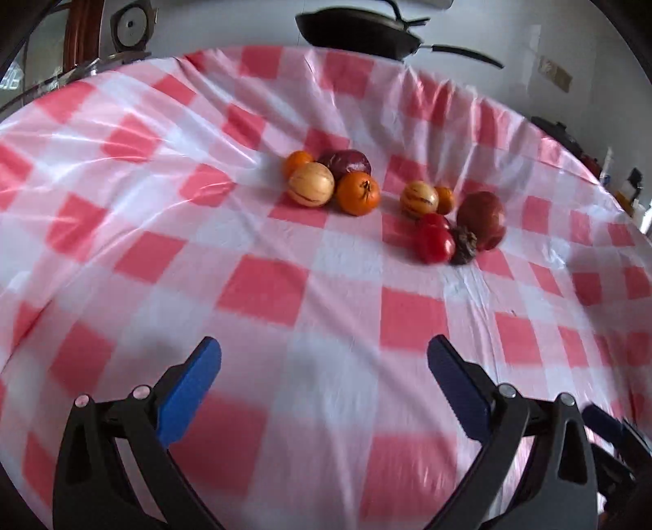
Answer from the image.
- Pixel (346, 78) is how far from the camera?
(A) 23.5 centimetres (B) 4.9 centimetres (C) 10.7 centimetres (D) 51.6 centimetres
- (A) 23.5 centimetres
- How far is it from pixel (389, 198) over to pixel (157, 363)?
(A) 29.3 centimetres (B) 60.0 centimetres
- (A) 29.3 centimetres
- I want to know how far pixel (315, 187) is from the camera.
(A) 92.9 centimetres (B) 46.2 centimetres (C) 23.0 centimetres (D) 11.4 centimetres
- (C) 23.0 centimetres
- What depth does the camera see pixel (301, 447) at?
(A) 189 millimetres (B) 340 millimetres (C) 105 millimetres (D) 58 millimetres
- (C) 105 millimetres
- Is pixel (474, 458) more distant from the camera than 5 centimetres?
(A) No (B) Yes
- (B) Yes
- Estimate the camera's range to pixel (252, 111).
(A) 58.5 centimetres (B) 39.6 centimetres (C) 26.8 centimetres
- (C) 26.8 centimetres
